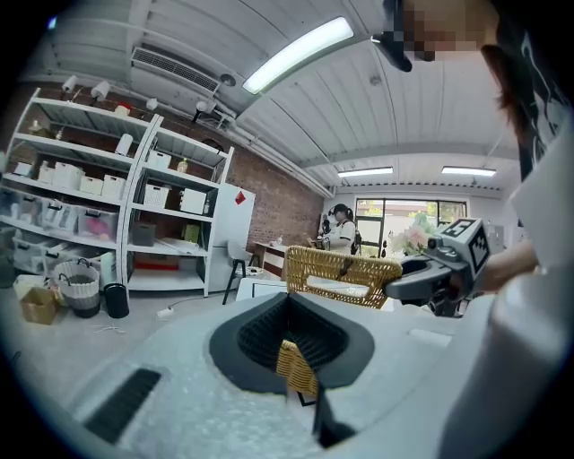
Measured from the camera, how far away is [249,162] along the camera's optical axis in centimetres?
251.9

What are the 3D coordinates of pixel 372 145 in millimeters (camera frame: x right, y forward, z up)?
(1649, 2160, 1577)

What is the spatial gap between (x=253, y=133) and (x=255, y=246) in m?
2.362

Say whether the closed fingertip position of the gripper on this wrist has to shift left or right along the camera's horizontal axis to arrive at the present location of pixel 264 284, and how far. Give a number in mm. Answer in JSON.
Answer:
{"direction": "left", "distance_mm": 100}

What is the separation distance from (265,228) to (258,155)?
5.205ft

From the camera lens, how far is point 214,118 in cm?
173.9

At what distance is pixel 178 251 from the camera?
48.15 inches

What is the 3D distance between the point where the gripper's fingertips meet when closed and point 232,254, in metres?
1.651

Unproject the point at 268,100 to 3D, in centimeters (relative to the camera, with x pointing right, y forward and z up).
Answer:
(-28.9, 158.5, 188.2)

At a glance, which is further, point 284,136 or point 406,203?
point 406,203

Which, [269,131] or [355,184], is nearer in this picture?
[269,131]

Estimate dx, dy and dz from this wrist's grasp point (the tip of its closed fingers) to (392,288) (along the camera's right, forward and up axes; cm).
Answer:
(12.8, 3.2, -2.7)

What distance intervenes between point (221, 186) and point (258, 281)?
1.418 m

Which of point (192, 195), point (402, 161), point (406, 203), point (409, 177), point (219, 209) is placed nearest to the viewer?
point (192, 195)

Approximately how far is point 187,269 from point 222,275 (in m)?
0.632

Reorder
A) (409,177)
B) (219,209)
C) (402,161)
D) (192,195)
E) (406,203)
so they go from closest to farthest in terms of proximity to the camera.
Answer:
(192,195)
(219,209)
(402,161)
(409,177)
(406,203)

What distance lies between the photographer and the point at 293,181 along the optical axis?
3.595m

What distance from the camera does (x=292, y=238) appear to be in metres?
3.780

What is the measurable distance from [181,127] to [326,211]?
4.752m

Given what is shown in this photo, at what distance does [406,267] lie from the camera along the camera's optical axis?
0.186 meters

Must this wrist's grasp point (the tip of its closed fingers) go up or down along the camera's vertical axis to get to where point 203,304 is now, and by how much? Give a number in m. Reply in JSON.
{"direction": "down", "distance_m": 0.878}

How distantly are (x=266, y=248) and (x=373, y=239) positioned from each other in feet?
11.754

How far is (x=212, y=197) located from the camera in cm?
167.1

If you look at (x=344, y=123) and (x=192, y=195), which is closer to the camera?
(x=192, y=195)

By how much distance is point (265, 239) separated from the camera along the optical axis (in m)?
3.012

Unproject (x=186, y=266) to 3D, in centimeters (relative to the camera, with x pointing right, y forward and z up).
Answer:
(-153.0, 173.7, -61.3)

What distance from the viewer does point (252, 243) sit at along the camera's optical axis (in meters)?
2.743
